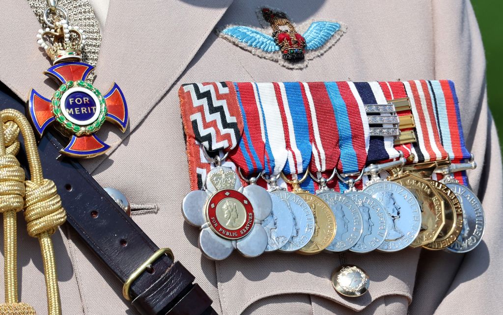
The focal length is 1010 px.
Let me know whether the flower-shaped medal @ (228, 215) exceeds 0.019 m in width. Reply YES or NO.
YES
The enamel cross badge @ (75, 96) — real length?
0.066 m
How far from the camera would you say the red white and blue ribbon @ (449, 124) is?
0.562 m
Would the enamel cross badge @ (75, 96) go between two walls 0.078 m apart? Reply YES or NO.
YES
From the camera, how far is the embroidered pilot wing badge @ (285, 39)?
0.538 m
